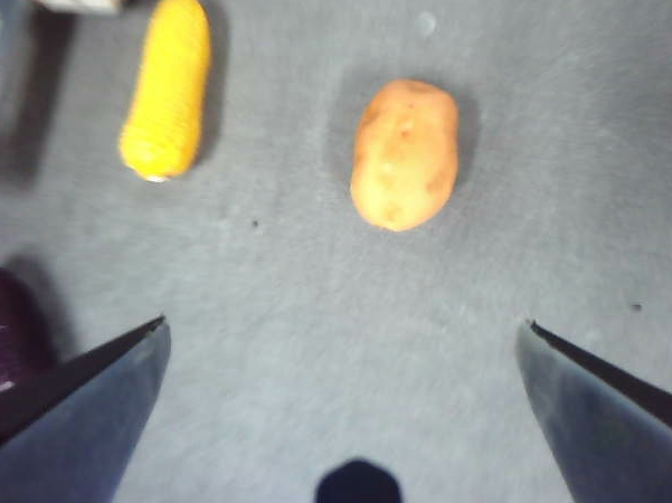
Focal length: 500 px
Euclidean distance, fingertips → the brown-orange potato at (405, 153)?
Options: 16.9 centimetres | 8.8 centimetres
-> 16.9 centimetres
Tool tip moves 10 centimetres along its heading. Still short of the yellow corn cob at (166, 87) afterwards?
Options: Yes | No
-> Yes
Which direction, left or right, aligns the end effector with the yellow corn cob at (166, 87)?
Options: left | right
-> left
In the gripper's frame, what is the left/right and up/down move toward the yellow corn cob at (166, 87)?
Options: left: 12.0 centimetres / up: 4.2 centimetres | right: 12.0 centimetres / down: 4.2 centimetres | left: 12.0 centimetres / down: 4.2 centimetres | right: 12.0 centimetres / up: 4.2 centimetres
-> left: 12.0 centimetres / up: 4.2 centimetres
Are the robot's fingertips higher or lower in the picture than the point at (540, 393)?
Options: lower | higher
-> higher
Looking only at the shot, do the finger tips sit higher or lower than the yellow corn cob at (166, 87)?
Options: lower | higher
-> lower
